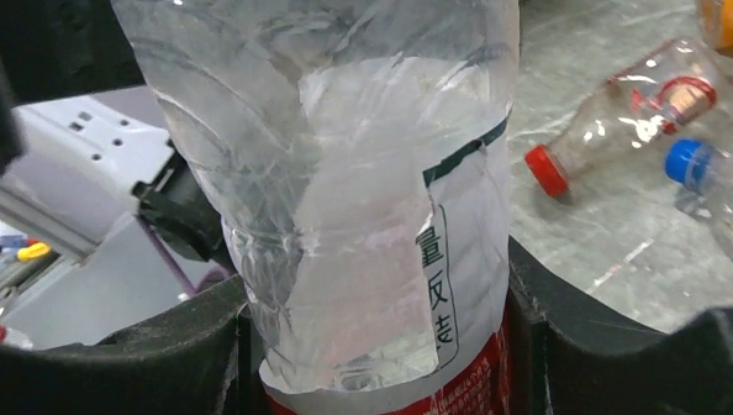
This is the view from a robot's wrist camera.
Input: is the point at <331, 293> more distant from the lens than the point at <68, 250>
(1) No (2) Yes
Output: 1
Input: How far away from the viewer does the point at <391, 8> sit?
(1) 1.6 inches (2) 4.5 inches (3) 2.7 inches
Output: 3
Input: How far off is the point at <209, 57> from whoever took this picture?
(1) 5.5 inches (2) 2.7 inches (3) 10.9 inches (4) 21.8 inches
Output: 2
